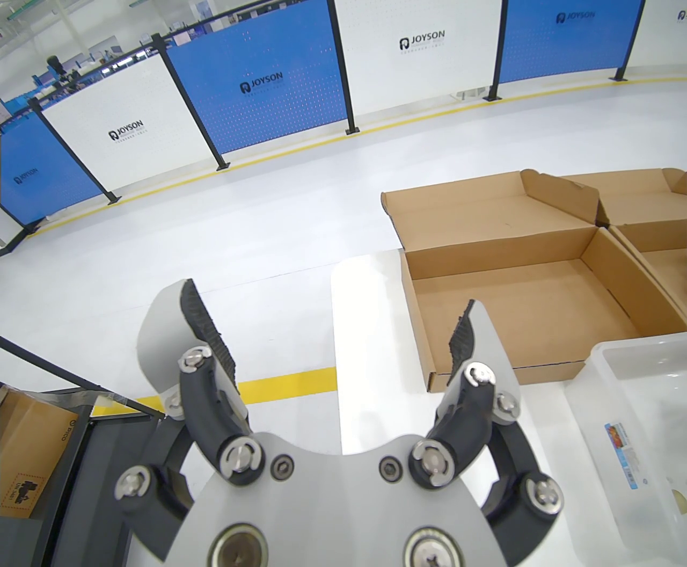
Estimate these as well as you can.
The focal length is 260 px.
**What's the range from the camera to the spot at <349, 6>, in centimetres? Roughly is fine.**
180 cm

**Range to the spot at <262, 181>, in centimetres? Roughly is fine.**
224 cm

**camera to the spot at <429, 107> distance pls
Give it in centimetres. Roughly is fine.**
246 cm

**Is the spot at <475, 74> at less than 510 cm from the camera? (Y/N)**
Y

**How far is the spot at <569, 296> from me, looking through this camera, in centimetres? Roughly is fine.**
39 cm

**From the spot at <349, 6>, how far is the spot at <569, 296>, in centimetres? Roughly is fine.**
259 cm

